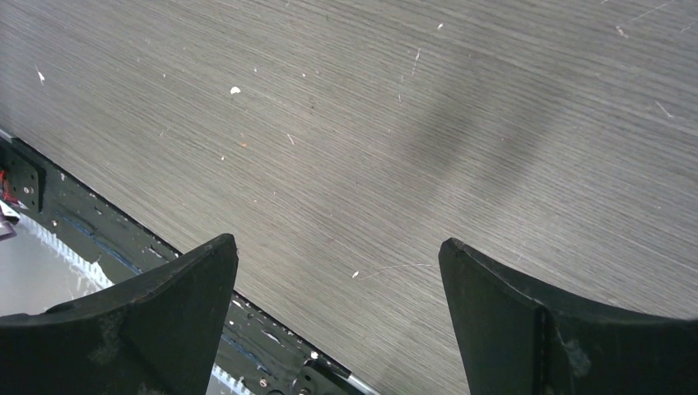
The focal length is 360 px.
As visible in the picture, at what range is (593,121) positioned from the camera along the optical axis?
0.20 meters

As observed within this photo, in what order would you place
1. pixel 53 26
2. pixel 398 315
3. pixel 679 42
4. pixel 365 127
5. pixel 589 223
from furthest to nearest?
pixel 53 26, pixel 398 315, pixel 365 127, pixel 589 223, pixel 679 42

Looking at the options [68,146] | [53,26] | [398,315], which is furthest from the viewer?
[68,146]

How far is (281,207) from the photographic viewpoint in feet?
1.03

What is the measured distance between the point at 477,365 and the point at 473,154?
0.16m

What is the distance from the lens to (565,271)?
231mm

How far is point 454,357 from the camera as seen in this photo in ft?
0.93

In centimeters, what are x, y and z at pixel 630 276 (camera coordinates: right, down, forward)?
(17.6, 4.6, 21.7)

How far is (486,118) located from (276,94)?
0.521ft

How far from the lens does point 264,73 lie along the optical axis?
28.3 centimetres

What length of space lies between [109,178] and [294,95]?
26.7 centimetres

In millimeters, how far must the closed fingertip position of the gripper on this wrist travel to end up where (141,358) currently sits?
83

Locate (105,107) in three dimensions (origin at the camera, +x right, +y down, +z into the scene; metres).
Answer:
(-0.252, -0.100, 0.372)

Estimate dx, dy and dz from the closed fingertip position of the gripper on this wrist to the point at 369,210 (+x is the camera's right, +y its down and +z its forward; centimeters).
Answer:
(2.2, -1.2, 12.9)

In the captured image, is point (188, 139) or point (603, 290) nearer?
point (603, 290)

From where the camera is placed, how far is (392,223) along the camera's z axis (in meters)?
0.27

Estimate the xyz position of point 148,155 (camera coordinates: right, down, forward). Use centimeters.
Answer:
(-20.3, -4.8, 36.6)

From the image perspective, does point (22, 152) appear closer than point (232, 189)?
No

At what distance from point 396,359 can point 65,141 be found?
0.44 metres

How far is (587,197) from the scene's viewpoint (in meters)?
0.21

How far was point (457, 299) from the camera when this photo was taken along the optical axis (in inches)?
5.02

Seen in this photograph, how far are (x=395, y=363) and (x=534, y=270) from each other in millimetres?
144

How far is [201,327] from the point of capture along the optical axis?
113 millimetres

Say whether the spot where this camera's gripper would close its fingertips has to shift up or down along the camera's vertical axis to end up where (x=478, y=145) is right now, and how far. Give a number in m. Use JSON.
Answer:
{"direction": "up", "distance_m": 0.055}

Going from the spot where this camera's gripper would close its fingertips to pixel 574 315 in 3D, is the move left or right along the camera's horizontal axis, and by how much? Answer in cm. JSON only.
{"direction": "right", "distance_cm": 4.6}

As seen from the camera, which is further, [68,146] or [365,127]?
[68,146]

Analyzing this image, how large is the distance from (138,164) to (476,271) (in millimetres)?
377
